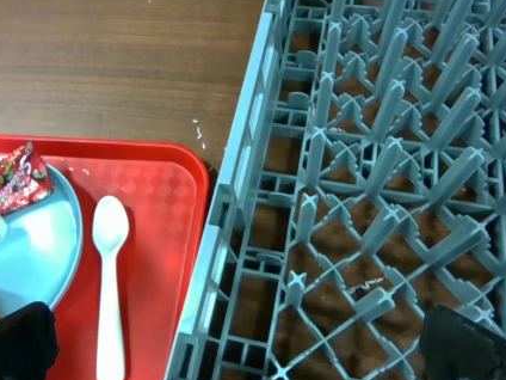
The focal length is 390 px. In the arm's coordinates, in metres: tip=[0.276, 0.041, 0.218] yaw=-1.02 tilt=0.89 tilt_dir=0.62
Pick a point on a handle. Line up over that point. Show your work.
Handle: at (110, 373)
Where the gripper would land: (260, 355)
Error right in the image ≈ -0.117 m
Error up in the image ≈ -0.014 m
Image right, in the arm's axes = (cos(yaw), sin(yaw)) = (cos(-1.02), sin(-1.02)) = (0.523, -0.852)
Image up, in the arm's axes = (-sin(yaw), cos(yaw)) = (0.852, 0.523)
Move = error right × image right + error up × image up = -0.117 × (0.523, -0.852) + (-0.014) × (0.852, 0.523) = (-0.073, 0.092) m
Target = tip + move = (0.276, 0.041) + (-0.073, 0.092) = (0.203, 0.133) m
Distance to move = √((-0.073)² + 0.092²) = 0.117 m
Lined up before the move (within 0.02 m)? 0.117 ≥ 0.02, so no
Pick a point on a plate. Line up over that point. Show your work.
Plate: at (19, 271)
Where the gripper would land: (260, 355)
Error right in the image ≈ -0.217 m
Error up in the image ≈ 0.067 m
Image right, in the arm's axes = (cos(yaw), sin(yaw)) = (cos(-1.02), sin(-1.02)) = (0.523, -0.852)
Image up, in the arm's axes = (-sin(yaw), cos(yaw)) = (0.852, 0.523)
Move = error right × image right + error up × image up = -0.217 × (0.523, -0.852) + 0.067 × (0.852, 0.523) = (-0.056, 0.220) m
Target = tip + move = (0.276, 0.041) + (-0.056, 0.220) = (0.220, 0.261) m
Distance to move = √((-0.056)² + 0.220²) = 0.227 m
Lined up before the move (within 0.02 m)? 0.227 ≥ 0.02, so no
